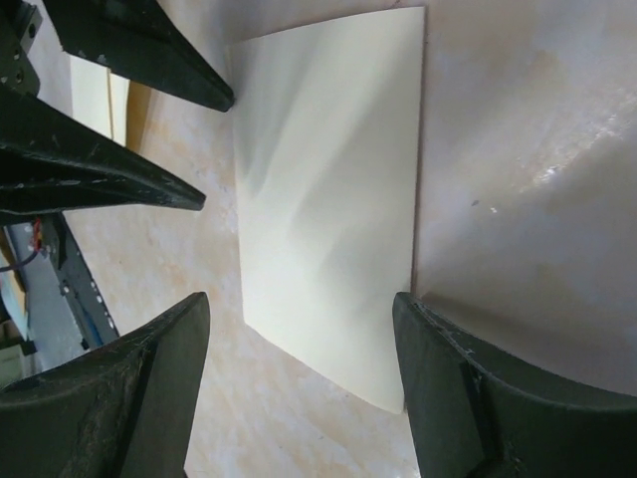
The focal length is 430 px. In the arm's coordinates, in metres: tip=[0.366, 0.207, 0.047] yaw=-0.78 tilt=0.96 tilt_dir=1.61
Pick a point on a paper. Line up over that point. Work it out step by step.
Paper: at (325, 112)
Going straight down, the gripper lands at: (359, 279)
Gap right in the picture: about -0.017 m
Gap up in the picture: about 0.063 m
Picture right, in the arm's axes = (cos(yaw), sin(yaw)) = (cos(-0.78), sin(-0.78)) = (0.711, -0.703)
Picture up, in the arm's axes = (-sin(yaw), cos(yaw)) = (0.703, 0.711)
Move = gap right * picture right + gap up * picture up = -0.017 * (0.711, -0.703) + 0.063 * (0.703, 0.711) = (0.032, 0.057) m
Target = tip + move = (0.366, 0.207) + (0.032, 0.057) = (0.398, 0.264) m
Distance to move = sqrt(0.032^2 + 0.057^2) = 0.065 m
Lined up before moving (within 0.02 m)? 0.065 >= 0.02, so no
